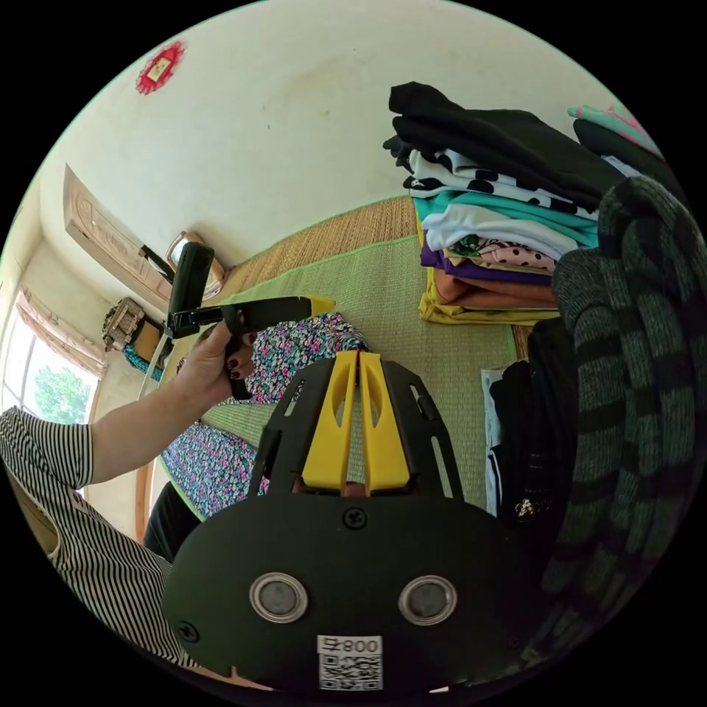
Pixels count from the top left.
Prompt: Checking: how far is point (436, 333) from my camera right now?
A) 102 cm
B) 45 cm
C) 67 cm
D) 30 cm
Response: D

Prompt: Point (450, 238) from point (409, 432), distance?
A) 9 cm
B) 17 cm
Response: B

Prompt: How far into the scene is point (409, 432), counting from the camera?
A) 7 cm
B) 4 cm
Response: A

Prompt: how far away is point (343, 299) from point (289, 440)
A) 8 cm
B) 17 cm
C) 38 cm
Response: C

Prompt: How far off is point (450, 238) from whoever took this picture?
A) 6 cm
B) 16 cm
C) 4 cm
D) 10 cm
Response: B

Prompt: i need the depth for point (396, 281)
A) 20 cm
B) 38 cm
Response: B

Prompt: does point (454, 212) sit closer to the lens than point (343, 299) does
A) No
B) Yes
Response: B

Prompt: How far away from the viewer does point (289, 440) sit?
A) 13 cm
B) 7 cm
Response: B

